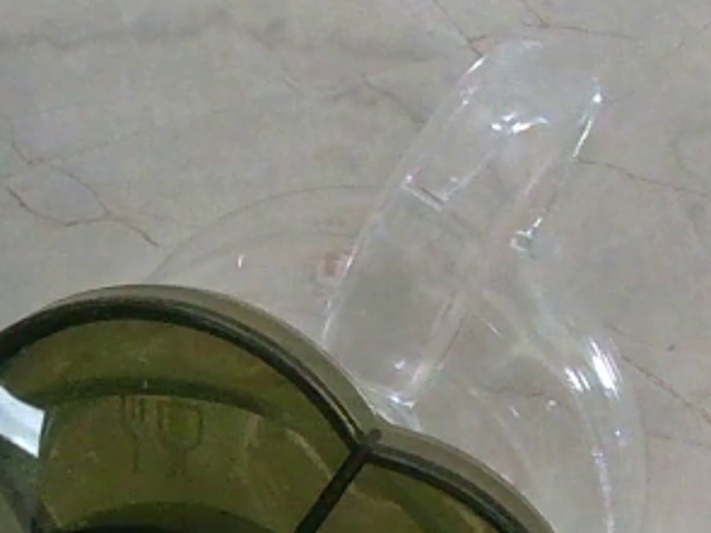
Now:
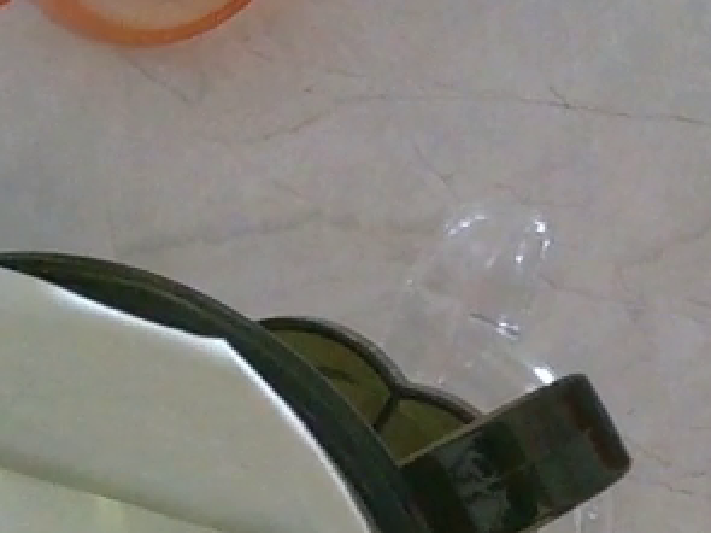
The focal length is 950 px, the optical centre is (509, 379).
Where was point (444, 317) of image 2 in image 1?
[413, 190]
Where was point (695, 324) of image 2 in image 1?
out of view
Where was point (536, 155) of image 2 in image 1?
out of view
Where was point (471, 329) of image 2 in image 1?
[451, 211]
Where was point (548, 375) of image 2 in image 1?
[559, 286]
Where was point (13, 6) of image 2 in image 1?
out of view
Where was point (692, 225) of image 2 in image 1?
out of view
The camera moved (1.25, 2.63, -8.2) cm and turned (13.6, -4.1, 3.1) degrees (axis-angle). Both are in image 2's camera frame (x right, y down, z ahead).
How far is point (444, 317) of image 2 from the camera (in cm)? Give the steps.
In image 1: (413, 190)
Lens distortion: small
Corrected for the turn = (413, 190) rotated by (-13.6, 4.1, -3.1) degrees = (479, 422)
Shift in y = 422 - 317 = 105 px
Pixels from centre = 422 - 379 = 43 px
Depth = (focal length * move down - pixels from centre * move ahead) / shift = (950 * 2.63 - 43 * (-8.2)) / 105 = (2498.5 - (-352.6)) / 105 = 2851.1 / 105 = 27.2 cm
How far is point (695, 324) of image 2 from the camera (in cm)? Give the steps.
In image 1: out of view, so can't triangulate
Estimated depth ~ 25.9 cm
